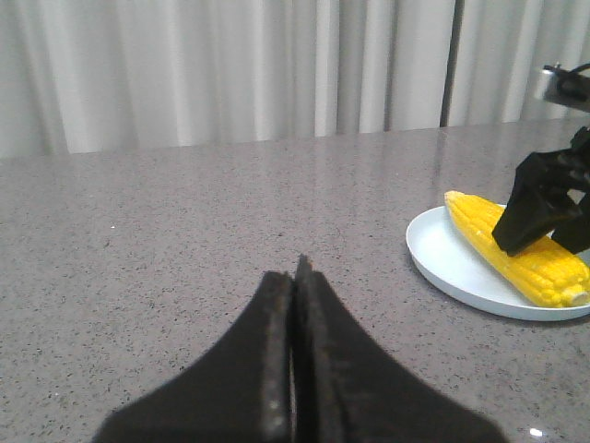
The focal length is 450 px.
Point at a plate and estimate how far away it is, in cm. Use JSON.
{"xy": [443, 256], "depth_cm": 44.2}
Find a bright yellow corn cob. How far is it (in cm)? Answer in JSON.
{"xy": [546, 271], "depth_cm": 36.0}
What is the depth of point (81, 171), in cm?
67.3
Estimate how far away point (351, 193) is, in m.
0.59
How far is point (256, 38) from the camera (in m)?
0.73
